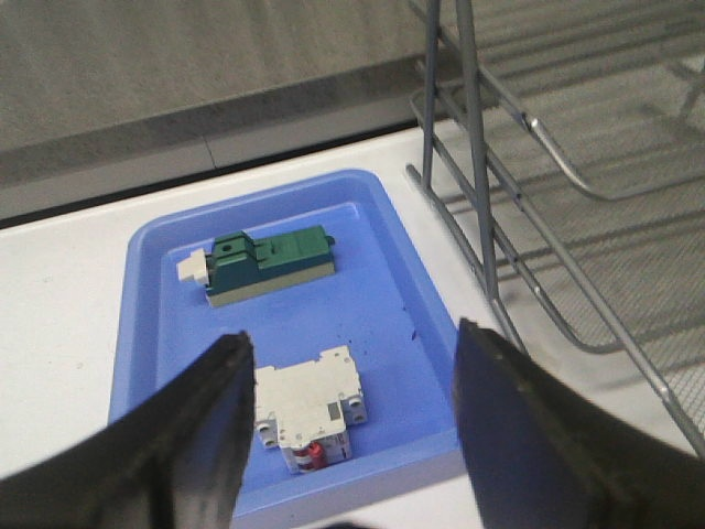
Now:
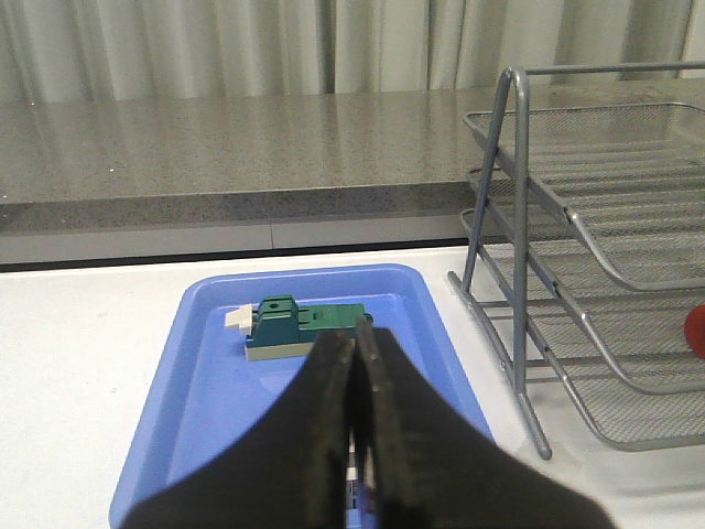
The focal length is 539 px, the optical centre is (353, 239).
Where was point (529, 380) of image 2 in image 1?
[500, 279]
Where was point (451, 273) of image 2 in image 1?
[409, 167]
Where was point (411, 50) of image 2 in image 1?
out of view
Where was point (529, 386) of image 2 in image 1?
[500, 286]
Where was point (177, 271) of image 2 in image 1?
[117, 213]
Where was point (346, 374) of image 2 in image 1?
on the gripper
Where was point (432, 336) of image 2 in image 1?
[397, 251]
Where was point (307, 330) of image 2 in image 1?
[268, 267]
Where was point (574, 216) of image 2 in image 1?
[534, 123]
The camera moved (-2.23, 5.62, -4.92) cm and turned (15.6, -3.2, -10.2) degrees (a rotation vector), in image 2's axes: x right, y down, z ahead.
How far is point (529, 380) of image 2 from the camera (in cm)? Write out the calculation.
Same point in image 1: (500, 279)
Lens distortion: small
Without the rotation = (500, 279) rotated by (-15.6, 3.2, 10.2) degrees = (520, 466)
Disparity in y = 466 − 380 = 86 px
Pixels from centre = 466 − 239 = 227 px
Depth = (focal length × move down − pixels from centre × move ahead) / disparity = (539 × 5.62 − 227 × (-4.92)) / 86 = (3029.18 − (-1116.84)) / 86 = 4146.02 / 86 = 48.2 cm
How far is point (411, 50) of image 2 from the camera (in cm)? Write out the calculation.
Same point in image 1: out of view, so can't triangulate
Depth by eye ≈ 116.8 cm
